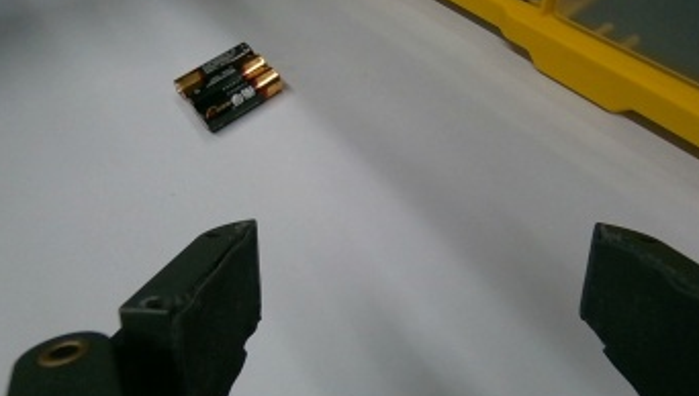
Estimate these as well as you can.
**Question:** Next, the distance between point (616, 358) and point (644, 221). In cm, please.
**Answer:** Roughly 12.1 cm in a straight line.

**Question:** Next, the distance between point (697, 54) and point (360, 196). In cm, please.
**Answer:** Roughly 16.0 cm in a straight line.

**Question:** Next, the distance between point (80, 215) and point (634, 96). In cm, please.
**Answer:** Roughly 28.1 cm in a straight line.

**Question:** Can you tell me whether point (80, 215) or point (644, 221) is closer to the camera?
**Answer:** Point (644, 221) is closer.

